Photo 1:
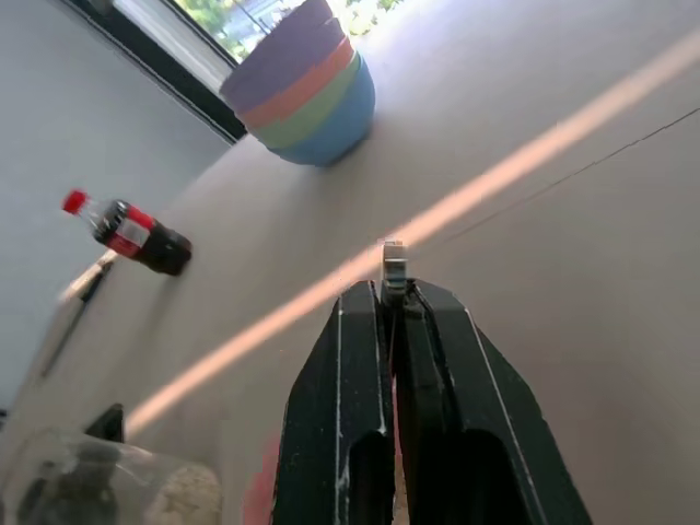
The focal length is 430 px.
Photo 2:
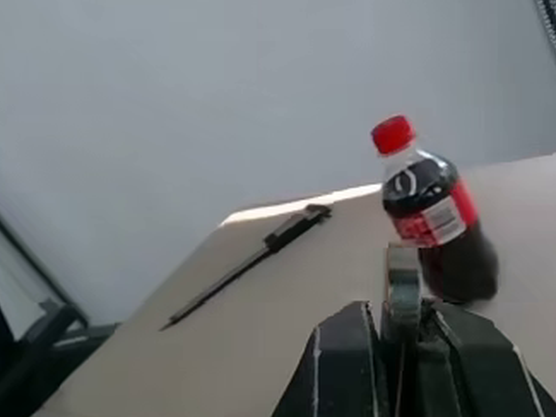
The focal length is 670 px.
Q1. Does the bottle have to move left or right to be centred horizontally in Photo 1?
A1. Right.

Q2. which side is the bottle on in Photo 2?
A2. Right.

